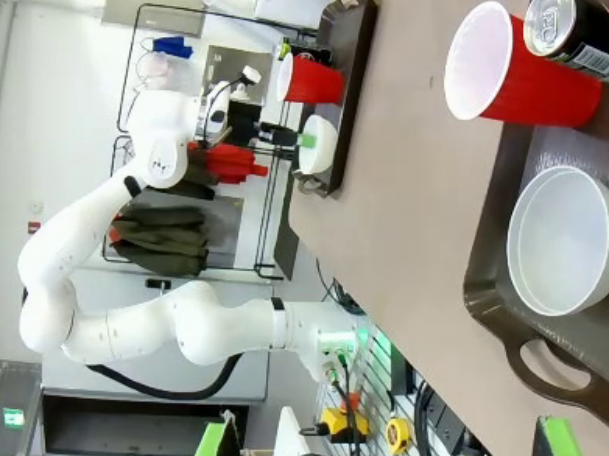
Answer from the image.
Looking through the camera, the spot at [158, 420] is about 532 centimeters away.
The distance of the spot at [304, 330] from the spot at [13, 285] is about 418 centimeters.
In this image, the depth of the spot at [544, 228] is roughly 44 centimeters.
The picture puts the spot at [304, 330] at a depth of 119 centimeters.
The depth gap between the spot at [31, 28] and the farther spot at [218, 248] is 84 centimeters.
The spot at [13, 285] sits 448 centimeters from the camera.
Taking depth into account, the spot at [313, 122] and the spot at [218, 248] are 385 centimeters apart.
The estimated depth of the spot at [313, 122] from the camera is 107 centimeters.
